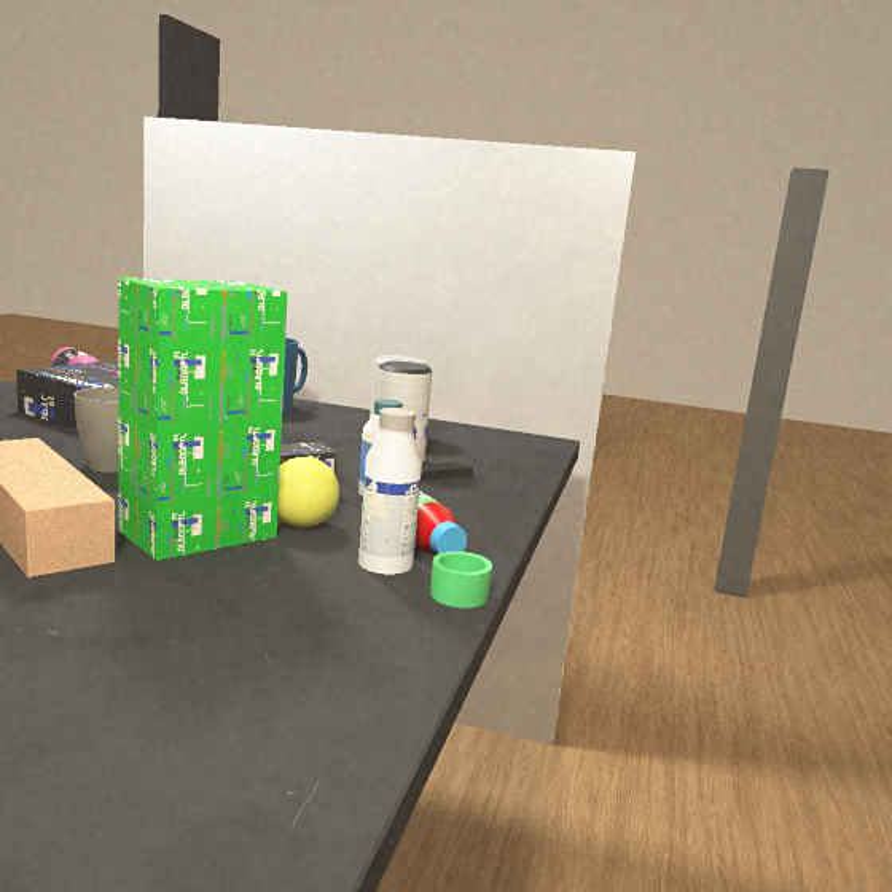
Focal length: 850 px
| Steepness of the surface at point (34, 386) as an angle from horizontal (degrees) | 90 |
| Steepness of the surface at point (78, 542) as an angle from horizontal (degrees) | 90 |
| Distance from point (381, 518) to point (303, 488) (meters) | 0.103 |
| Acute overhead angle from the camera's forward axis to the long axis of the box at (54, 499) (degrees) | 41 |
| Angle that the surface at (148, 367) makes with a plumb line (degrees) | 0 |
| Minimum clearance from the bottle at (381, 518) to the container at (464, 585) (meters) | 0.036 |
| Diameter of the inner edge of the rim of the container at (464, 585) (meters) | 0.038 |
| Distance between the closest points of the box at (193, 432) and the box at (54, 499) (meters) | 0.027 |
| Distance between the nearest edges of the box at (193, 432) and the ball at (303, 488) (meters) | 0.005 |
